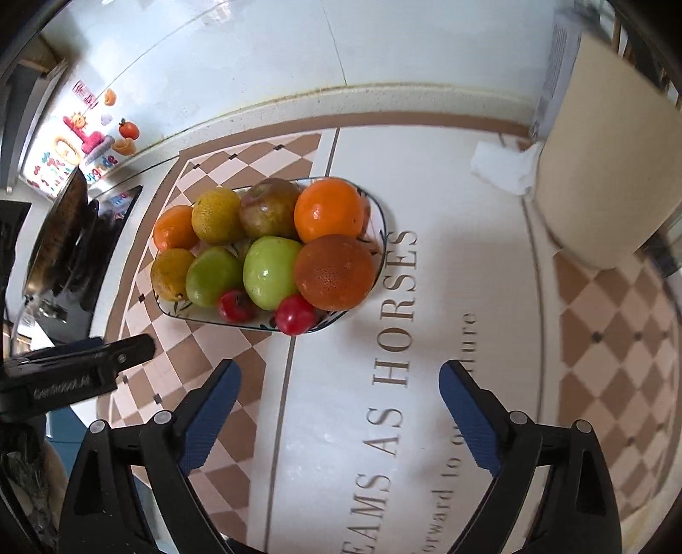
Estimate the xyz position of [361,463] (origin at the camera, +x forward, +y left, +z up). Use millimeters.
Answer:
(177, -18, -139)

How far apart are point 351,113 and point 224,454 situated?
1.457ft

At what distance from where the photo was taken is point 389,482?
0.167 meters

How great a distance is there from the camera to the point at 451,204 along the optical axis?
0.777 feet

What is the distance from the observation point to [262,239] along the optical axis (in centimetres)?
20.0

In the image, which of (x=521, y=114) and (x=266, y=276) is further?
(x=521, y=114)

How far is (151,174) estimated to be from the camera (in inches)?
16.19

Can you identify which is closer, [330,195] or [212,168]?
[330,195]

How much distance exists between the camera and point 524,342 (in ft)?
0.589

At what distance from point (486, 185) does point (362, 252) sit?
0.182 m

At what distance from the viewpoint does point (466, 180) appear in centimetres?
24.2

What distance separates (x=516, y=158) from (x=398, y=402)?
11.46 inches

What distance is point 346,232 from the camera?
0.198 m

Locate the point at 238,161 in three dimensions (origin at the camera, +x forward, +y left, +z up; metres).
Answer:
(0.335, 0.148, 0.188)

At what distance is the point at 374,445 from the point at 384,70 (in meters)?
0.414

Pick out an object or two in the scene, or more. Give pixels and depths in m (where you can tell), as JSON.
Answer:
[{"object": "reddish apple", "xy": [270, 208], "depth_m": 0.205}, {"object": "white tissue", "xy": [503, 168], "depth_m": 0.227}, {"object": "pan", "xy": [64, 239]}, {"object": "beige cylinder", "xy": [605, 162]}, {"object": "patterned plate", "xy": [380, 222], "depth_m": 0.215}]

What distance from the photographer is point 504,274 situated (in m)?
0.202

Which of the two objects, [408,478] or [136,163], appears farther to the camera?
[136,163]
